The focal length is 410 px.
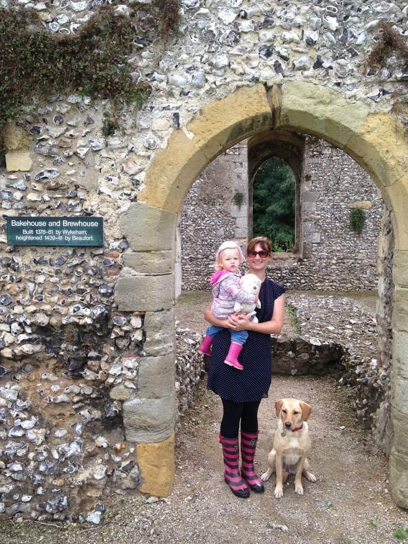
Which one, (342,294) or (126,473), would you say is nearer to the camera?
(126,473)

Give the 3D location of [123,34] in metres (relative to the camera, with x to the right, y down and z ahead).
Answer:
(-0.55, -1.63, 2.80)

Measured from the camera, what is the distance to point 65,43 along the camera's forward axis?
9.16 feet

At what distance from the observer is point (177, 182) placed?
2885 mm

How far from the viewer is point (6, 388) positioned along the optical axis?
9.84 feet

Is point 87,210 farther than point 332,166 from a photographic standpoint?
No

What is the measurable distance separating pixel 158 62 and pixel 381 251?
239 centimetres

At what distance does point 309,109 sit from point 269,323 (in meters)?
1.49

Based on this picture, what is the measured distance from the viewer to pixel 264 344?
9.53ft

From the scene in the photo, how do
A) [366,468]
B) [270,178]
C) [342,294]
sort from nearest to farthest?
1. [366,468]
2. [342,294]
3. [270,178]

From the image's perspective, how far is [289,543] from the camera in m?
2.58

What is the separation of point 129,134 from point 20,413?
85.2 inches

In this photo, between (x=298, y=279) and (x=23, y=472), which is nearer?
(x=23, y=472)

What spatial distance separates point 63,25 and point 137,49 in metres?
0.54

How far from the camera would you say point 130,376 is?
295cm

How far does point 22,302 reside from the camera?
297 centimetres

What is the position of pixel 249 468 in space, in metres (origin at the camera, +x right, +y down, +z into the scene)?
(0.35, 1.50, 3.11)

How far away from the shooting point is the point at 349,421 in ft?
14.2

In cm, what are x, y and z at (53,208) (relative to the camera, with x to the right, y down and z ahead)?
(-107, -45, 292)

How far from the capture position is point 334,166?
11078 mm

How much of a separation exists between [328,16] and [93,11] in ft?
5.28

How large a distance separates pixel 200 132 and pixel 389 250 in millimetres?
1842

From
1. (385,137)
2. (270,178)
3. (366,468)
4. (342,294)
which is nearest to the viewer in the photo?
(385,137)
